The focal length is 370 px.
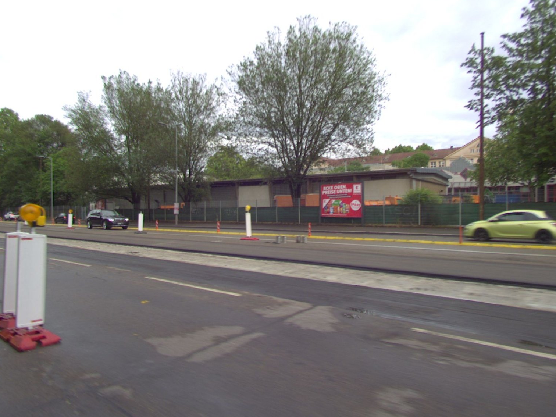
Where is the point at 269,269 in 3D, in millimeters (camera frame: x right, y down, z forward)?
(-246, 1635, 10089)

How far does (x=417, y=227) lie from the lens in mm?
25872

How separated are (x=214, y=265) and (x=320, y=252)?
385 cm

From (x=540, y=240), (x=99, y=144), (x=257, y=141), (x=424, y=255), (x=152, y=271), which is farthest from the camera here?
(x=99, y=144)

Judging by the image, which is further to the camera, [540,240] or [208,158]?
[208,158]

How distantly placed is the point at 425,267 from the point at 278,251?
5353 millimetres

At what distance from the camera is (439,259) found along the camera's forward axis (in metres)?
10.4

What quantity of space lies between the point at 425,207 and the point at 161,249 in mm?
18218

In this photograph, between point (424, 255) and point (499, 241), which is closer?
point (424, 255)

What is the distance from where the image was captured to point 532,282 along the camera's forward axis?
24.6ft

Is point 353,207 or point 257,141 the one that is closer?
point 353,207

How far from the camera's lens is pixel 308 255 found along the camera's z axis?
1203 cm

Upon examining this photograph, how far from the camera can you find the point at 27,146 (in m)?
70.0

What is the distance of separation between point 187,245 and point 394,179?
2740cm

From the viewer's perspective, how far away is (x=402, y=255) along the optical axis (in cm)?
1164

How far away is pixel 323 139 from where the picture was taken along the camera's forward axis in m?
31.3

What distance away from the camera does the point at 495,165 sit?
5478 centimetres

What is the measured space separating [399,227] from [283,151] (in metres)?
11.7

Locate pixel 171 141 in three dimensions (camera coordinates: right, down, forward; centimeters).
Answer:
(-1267, -778, 4275)

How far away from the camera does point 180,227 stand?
39846 mm

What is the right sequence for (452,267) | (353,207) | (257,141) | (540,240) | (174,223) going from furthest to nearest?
(174,223) → (257,141) → (353,207) → (540,240) → (452,267)

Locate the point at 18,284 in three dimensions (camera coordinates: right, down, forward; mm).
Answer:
(-6156, 1750, 8348)

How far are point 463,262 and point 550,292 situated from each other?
2.83 m
